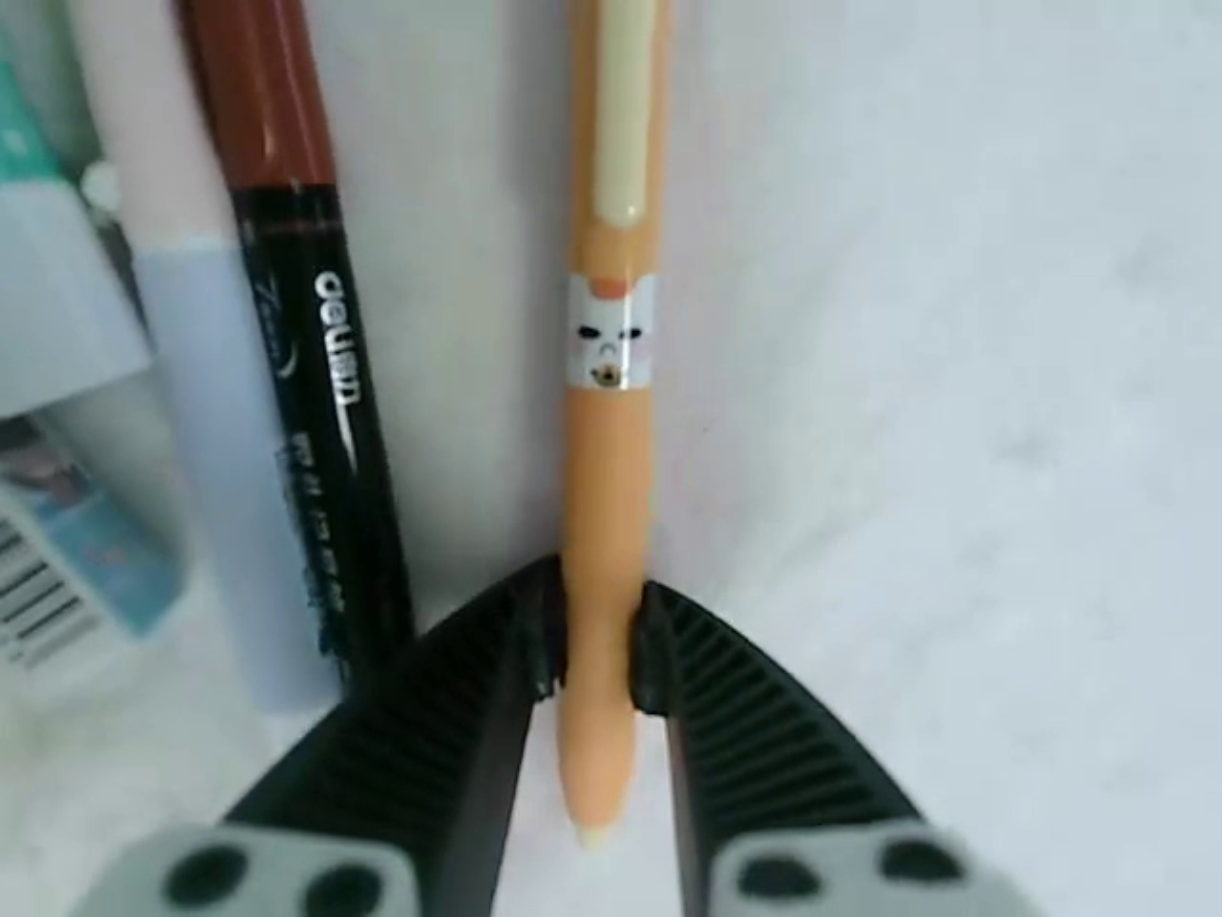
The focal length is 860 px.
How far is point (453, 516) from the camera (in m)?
0.141
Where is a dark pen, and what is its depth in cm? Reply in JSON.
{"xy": [316, 365], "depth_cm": 12.0}
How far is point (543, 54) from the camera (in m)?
0.120
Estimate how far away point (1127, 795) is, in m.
0.174
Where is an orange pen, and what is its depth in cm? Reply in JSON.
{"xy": [608, 383], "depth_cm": 12.5}
